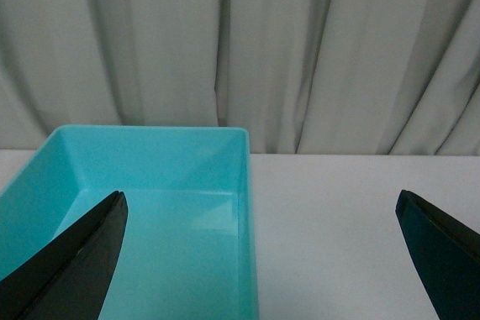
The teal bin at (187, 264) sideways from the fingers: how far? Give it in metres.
0.052 metres to the left
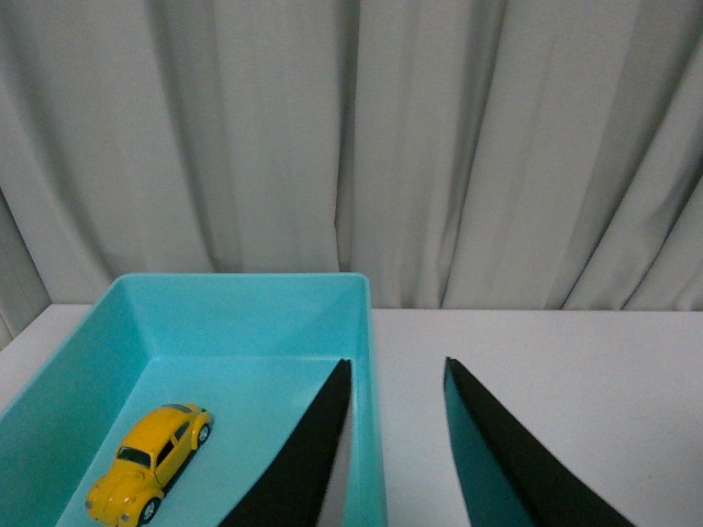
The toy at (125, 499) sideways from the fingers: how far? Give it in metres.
0.162 metres to the left
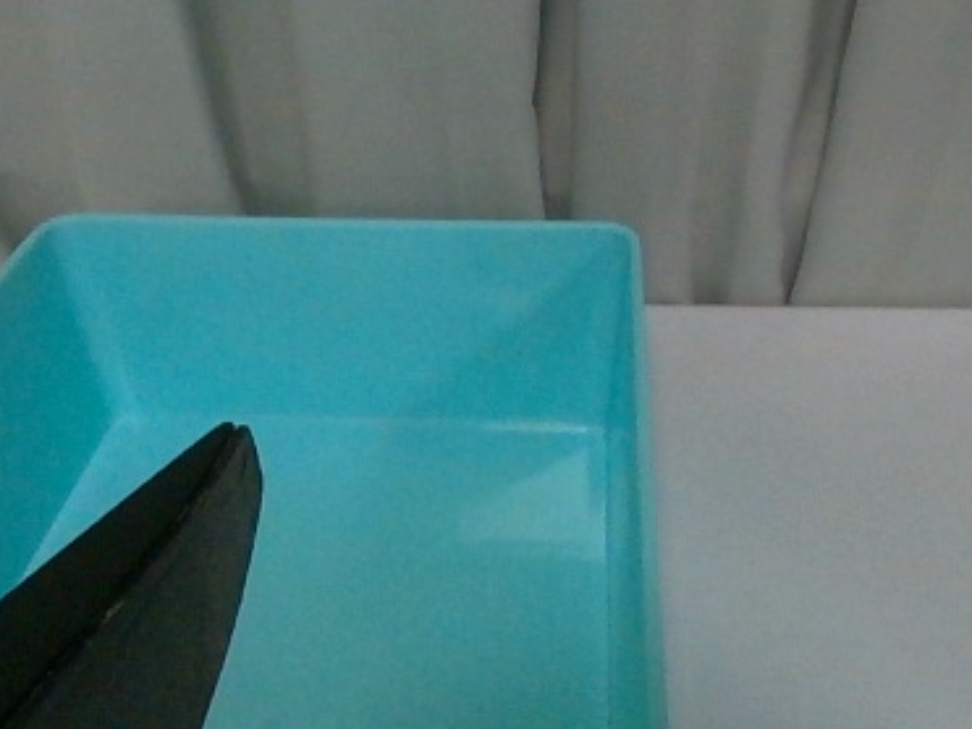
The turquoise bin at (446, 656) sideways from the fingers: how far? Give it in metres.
0.052 metres to the left
